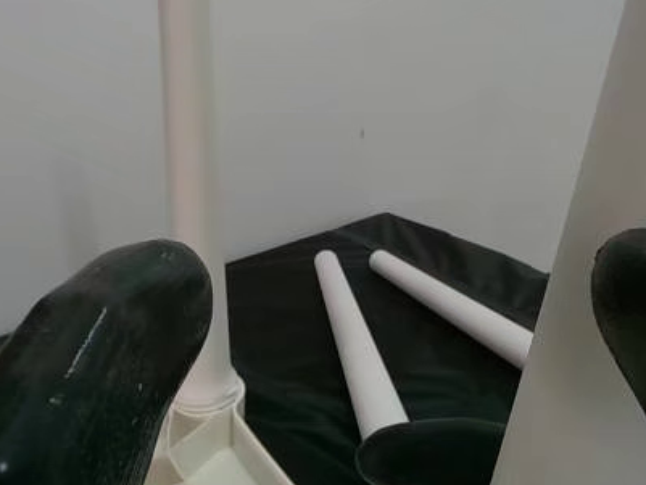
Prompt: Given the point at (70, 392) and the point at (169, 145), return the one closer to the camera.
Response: The point at (70, 392).

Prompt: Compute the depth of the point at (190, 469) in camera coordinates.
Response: 40.3 centimetres.

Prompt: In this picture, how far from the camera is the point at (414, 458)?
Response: 18.4 centimetres.

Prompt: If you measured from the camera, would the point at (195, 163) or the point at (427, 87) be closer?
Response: The point at (195, 163).

